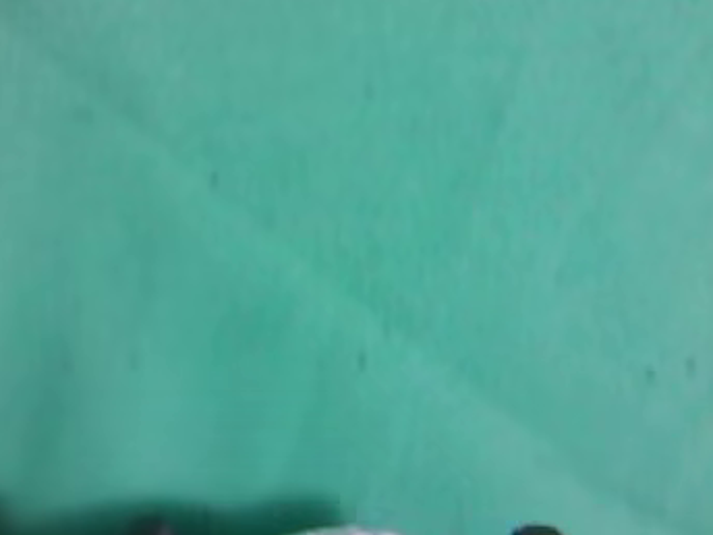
**Along the viewing direction, how far away is pixel [558, 444]? I need it in metres. Leave out the unit.**
0.140

**how far away is pixel [587, 193] from the camera in this shot
I need it in metres. Leave out the unit.**
0.142

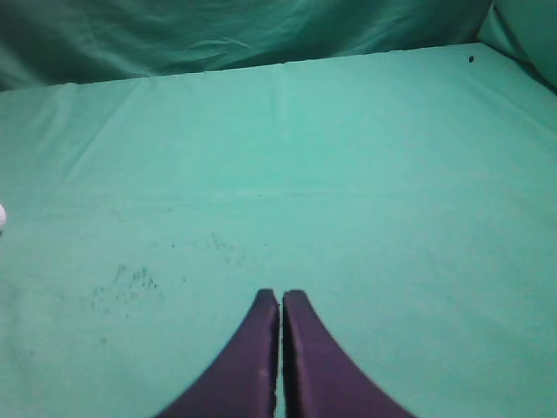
**Along the viewing direction, how far away is the ball at pixel [2, 216]? I need it in metres. Leave out the unit.**
0.383

**how far away is pixel [259, 27] from the camera in this shot
I need it in metres. Leave out the unit.**
0.636

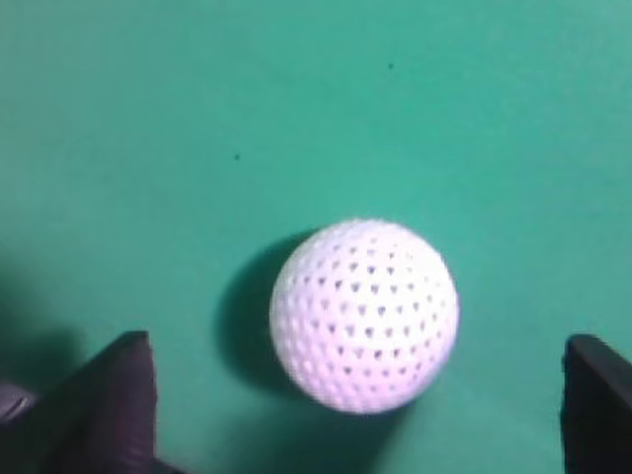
**Along the viewing direction, how far away is pixel [294, 155]? I need it in metres. Leave out the unit.**
0.165

**how far away is pixel [364, 225] from the camera in this shot
I need it in metres. Leave out the unit.**
0.151

